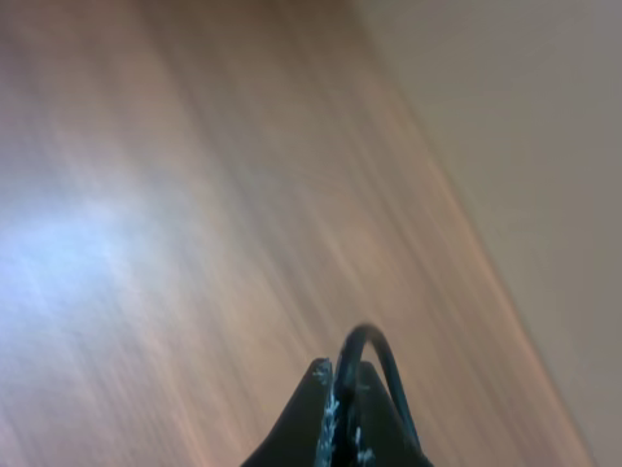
Question: Tell me the distance from the viewpoint to the spot at (147, 27). Measure in centimeters. Tell me briefly.
Answer: Approximately 39.4 centimetres.

Question: Tell me the distance from the viewpoint to the spot at (581, 420). Measure in centimeters. Tell me briefly.
Answer: Approximately 45.3 centimetres.

Question: Tell me the distance from the viewpoint to the spot at (119, 212). Measure in centimeters. Tell me briefly.
Answer: Approximately 32.6 centimetres.

